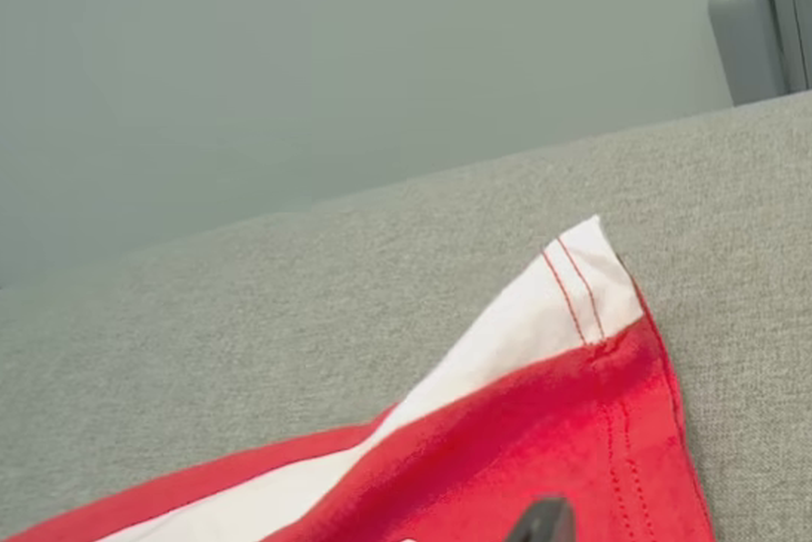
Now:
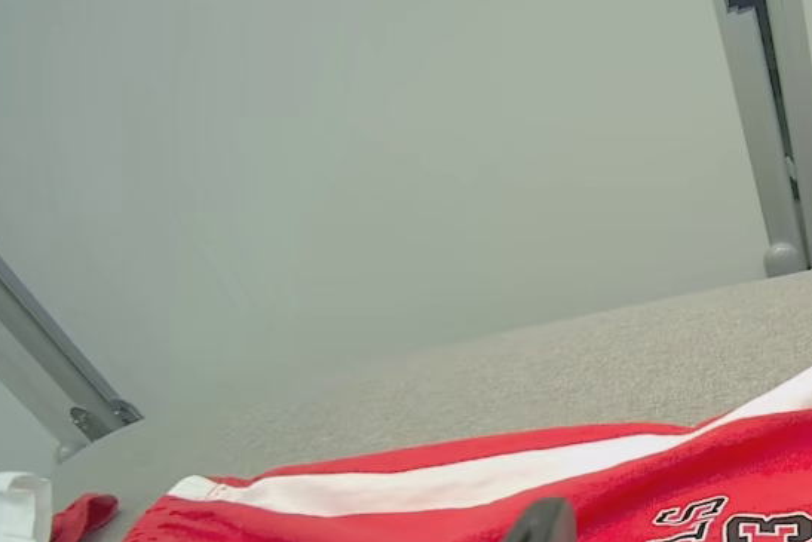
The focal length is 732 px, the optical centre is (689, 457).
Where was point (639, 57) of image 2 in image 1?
out of view
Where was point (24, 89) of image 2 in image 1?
out of view
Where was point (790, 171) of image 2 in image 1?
out of view
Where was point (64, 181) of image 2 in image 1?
out of view
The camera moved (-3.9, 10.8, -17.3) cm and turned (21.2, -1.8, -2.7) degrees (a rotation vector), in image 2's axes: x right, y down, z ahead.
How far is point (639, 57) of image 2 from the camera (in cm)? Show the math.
Same point in image 1: out of view, so can't triangulate
Depth ≈ 71.6 cm
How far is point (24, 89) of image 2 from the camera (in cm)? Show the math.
Same point in image 1: out of view, so can't triangulate
Depth ≈ 79.0 cm
